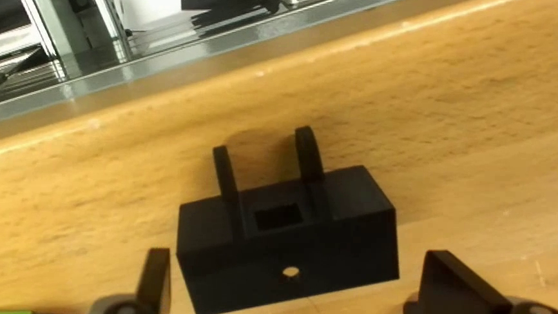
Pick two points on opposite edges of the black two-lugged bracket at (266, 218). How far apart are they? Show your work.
Physical span ~ 7.2 cm
Edges: (177, 237), (385, 195)
Span in the image = sqrt((385 - 177)**2 + (237 - 195)**2) = 212 px
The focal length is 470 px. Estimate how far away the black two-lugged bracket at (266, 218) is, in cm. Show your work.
Depth = focal length * physical span / span in the image = 470 * 7.2 / 212 = 16.0 cm
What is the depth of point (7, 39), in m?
0.406
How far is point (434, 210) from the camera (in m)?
0.199
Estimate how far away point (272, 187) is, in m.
0.178
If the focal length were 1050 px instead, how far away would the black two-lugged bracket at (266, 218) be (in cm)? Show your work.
Depth = focal length * physical span / span in the image = 1050 * 7.2 / 212 = 35.7 cm
